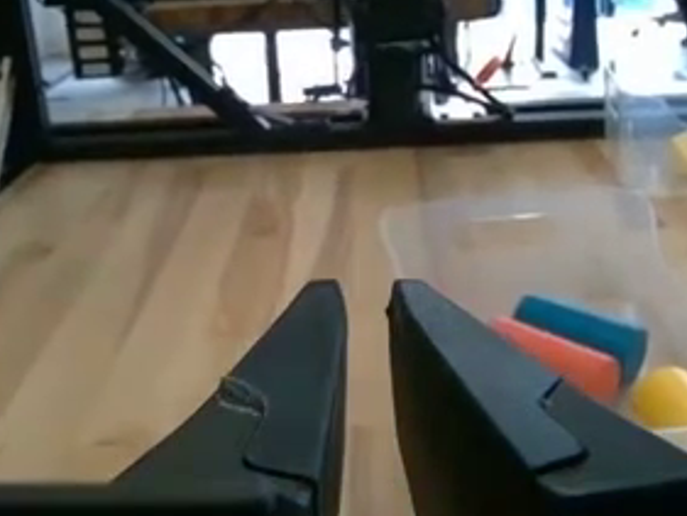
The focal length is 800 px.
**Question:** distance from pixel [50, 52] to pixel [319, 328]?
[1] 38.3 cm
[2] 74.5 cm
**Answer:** [2]

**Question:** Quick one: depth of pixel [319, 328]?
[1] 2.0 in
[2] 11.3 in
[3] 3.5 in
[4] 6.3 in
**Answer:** [3]

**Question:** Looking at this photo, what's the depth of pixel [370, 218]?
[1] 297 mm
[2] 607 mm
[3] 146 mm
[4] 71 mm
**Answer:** [2]

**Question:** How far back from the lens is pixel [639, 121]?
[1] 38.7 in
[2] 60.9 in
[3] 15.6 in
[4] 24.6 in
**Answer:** [4]

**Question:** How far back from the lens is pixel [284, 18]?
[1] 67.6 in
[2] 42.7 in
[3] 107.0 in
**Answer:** [1]

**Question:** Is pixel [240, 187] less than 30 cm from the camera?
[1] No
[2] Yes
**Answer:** [1]

